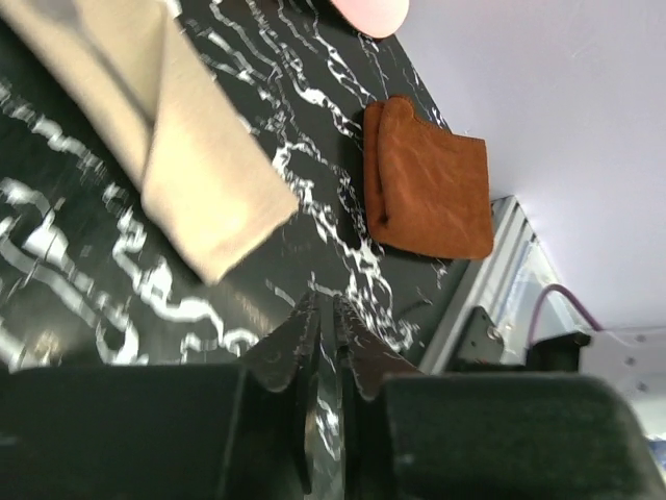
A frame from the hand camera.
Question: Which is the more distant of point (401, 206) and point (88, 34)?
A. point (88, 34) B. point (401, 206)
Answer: B

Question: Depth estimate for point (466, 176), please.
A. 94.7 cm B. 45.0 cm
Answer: B

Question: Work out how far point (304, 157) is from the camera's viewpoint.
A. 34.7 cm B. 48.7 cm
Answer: A

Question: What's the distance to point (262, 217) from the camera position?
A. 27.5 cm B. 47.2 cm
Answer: A

